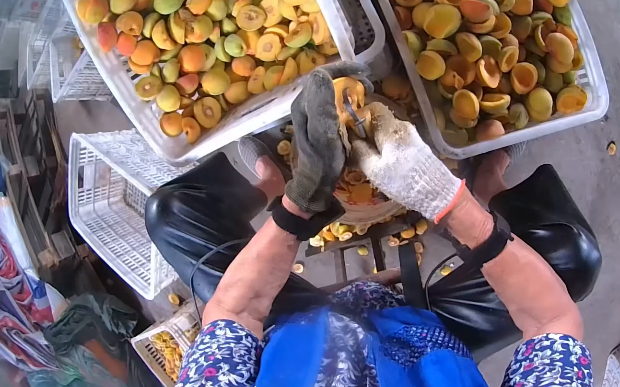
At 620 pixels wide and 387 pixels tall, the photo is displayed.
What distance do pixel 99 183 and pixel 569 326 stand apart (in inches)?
53.92

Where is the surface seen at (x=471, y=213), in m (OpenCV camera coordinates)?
(0.154, 0.021, 0.254)

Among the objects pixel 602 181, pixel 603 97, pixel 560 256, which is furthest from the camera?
pixel 602 181

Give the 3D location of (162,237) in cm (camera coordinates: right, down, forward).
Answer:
(-23.0, 6.9, 41.7)

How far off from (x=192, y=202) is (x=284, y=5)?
1.107ft

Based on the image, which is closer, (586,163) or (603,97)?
(603,97)

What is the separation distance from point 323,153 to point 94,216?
1.139 meters

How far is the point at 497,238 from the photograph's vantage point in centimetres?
24.7

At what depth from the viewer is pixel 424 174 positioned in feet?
0.854

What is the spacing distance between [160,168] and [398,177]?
2.446 ft

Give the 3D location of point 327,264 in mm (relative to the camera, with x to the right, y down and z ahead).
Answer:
(46, 196, 804)

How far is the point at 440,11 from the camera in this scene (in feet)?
1.118

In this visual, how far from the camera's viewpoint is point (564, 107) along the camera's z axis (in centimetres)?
37.5

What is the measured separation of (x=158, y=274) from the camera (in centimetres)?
73.5

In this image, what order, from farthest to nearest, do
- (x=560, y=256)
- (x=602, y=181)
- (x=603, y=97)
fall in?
(x=602, y=181), (x=603, y=97), (x=560, y=256)

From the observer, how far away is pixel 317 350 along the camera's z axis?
247mm

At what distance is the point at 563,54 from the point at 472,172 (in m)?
0.372

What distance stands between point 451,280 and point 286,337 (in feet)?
0.957

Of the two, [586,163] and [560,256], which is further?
[586,163]

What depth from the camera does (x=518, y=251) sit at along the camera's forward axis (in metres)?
0.241

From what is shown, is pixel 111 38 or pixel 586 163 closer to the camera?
pixel 111 38

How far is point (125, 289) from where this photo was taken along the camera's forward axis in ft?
4.143

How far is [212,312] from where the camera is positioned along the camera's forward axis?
32.4 centimetres
